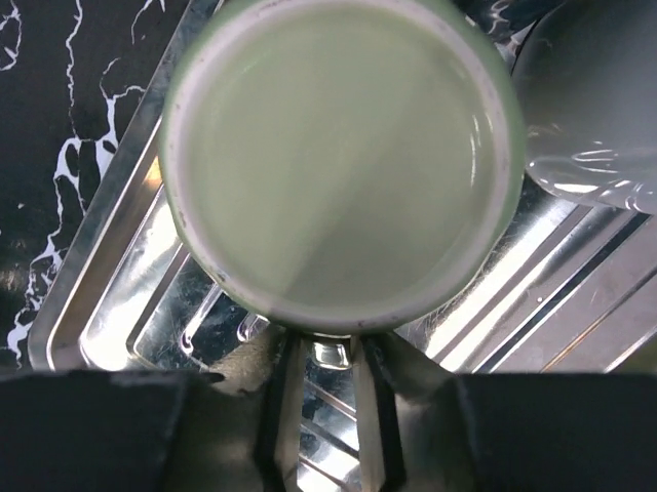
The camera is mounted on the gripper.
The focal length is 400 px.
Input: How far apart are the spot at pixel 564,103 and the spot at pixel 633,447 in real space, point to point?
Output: 15.8 cm.
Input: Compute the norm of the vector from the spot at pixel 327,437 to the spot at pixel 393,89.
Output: 19.2 cm.
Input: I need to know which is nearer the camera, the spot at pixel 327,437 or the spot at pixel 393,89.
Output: The spot at pixel 393,89.
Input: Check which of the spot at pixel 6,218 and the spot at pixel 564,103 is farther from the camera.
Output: The spot at pixel 6,218.
